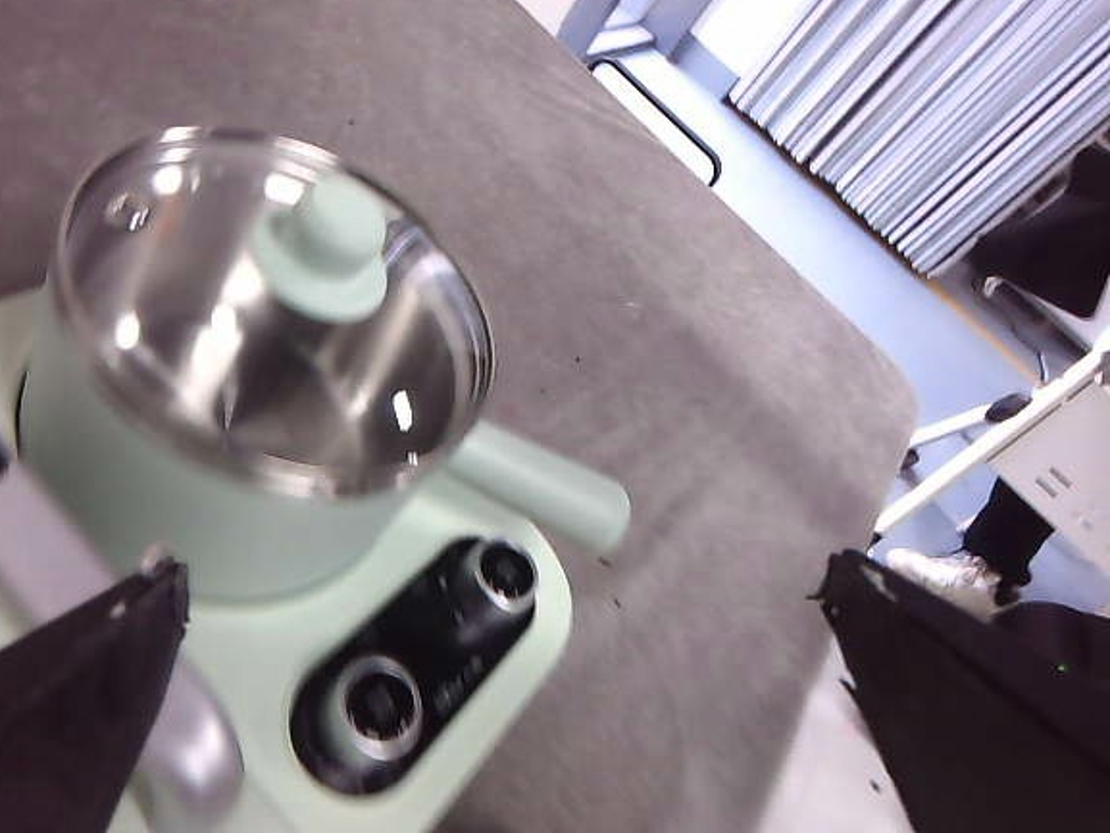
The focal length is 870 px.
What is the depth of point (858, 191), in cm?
329.4
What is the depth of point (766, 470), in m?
0.650
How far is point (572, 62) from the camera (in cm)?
92.9
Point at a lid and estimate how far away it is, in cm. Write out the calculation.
Pixel: (260, 304)
Edge pixels: (81, 184), (457, 440)
Size in pixels = √((457 − 81)² + (440 − 184)²) = 455 px
True size ≈ 15.2 cm
Depth = focal length × true size ÷ size in pixels = 870 × 15.2 ÷ 455 = 29.1 cm
